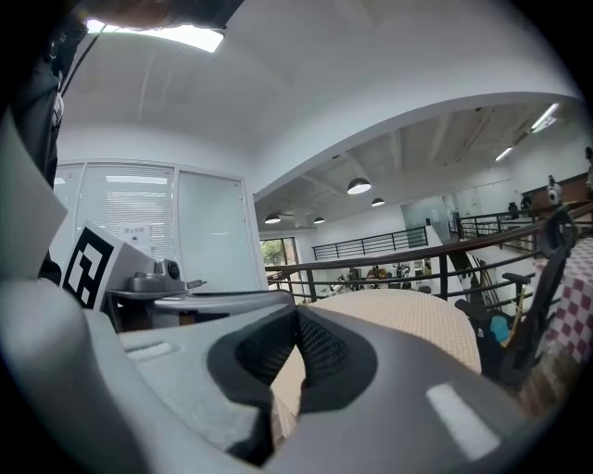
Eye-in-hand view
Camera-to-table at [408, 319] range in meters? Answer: 0.53 m
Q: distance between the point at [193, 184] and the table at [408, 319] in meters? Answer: 2.36 m
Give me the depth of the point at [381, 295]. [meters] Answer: 0.88 m
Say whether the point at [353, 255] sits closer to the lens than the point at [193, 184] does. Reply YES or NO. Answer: NO
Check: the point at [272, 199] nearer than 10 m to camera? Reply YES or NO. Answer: YES
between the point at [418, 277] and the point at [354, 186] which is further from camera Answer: the point at [354, 186]
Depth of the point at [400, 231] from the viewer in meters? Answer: 6.08 m
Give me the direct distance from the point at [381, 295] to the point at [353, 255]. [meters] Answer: 7.09 m
